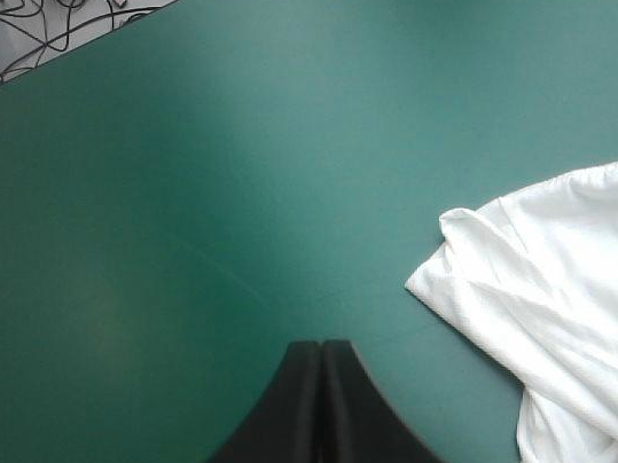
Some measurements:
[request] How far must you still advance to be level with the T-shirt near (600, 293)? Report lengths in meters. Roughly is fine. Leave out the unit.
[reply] 0.21
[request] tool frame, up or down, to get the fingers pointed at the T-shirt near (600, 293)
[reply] down
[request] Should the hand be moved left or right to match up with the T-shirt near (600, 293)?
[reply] right
